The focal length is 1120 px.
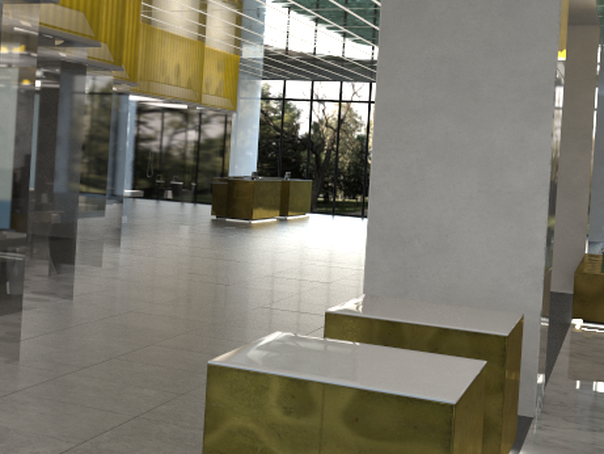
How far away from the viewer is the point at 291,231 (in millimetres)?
38560

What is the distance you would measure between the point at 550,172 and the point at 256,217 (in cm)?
3045

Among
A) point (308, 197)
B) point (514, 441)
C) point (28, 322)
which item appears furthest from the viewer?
point (308, 197)

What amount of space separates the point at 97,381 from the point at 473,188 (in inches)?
165

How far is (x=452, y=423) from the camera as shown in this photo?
253 inches

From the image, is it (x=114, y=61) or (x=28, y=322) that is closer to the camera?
(x=28, y=322)

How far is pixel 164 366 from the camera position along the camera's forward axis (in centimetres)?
1257

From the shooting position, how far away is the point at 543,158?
12.2 m

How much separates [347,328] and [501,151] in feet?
11.5

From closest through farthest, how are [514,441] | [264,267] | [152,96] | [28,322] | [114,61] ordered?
[514,441], [28,322], [114,61], [264,267], [152,96]

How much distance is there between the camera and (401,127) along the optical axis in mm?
12516

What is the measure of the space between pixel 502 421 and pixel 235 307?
9.07 metres

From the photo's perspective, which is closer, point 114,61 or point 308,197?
point 114,61

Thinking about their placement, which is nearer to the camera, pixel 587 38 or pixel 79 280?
pixel 79 280

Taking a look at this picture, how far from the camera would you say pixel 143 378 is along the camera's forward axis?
11777 mm

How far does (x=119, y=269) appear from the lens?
21961 millimetres

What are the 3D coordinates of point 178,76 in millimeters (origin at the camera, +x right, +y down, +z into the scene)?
(-3501, -4500, 34595)

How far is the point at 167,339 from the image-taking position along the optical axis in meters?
14.4

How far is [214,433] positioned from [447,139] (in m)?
6.36

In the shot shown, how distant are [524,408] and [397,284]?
5.24 ft

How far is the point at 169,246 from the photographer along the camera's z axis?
93.8ft

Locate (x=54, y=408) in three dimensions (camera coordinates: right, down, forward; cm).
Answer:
(-211, 163, 994)

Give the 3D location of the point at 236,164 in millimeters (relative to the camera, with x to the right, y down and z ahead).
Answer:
(-2703, -2652, 50327)
